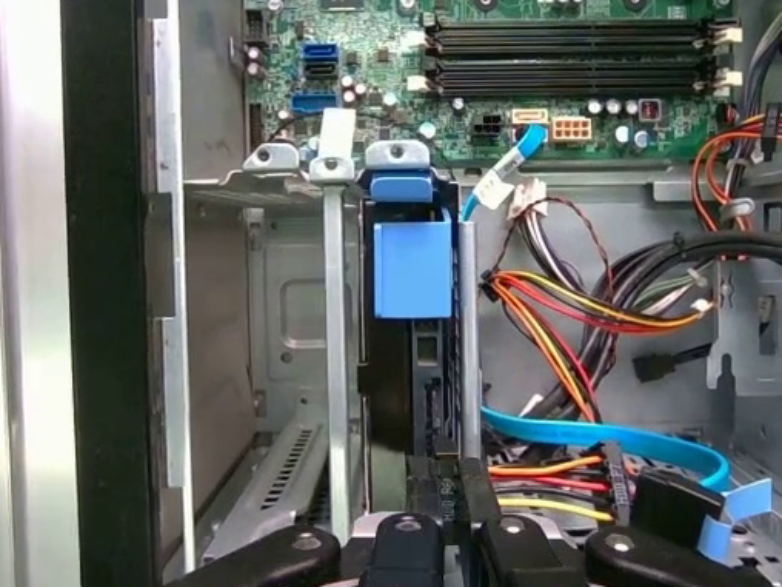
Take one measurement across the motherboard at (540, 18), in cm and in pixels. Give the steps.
True size ≈ 24.1 cm
Edges: (247, 18), (728, 18)
Size in pixels = 728 − 247 = 481 px
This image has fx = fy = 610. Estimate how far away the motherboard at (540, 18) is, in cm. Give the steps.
Distance from the camera = focal length × true size ÷ size in pixels = 610 × 24.1 ÷ 481 = 30.6 cm
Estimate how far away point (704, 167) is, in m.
0.313
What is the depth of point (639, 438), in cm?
20.1
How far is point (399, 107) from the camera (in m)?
0.308
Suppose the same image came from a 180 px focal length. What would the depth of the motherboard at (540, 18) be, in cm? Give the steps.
Distance from the camera = focal length × true size ÷ size in pixels = 180 × 24.1 ÷ 481 = 9.0 cm
